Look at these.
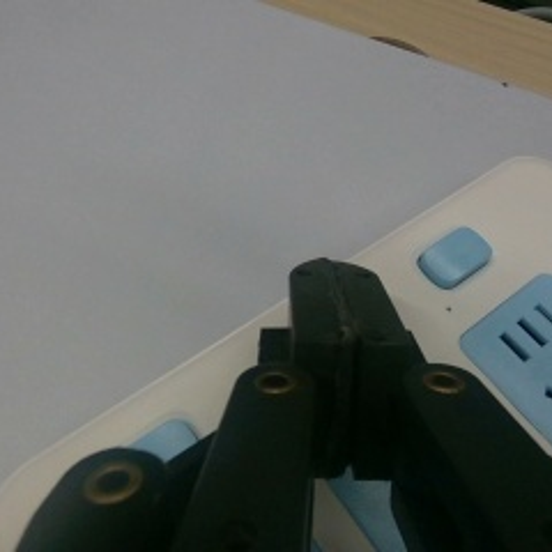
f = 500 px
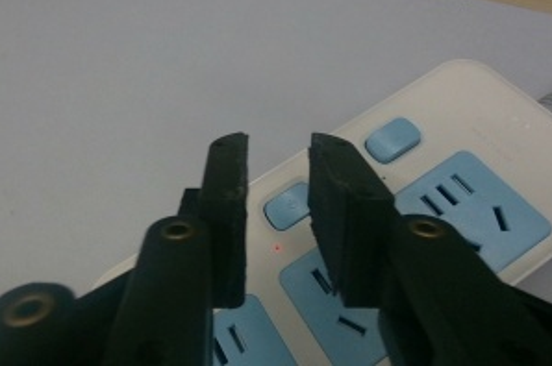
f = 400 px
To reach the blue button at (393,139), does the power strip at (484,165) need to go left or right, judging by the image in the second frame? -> left
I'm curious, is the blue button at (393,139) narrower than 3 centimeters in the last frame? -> yes
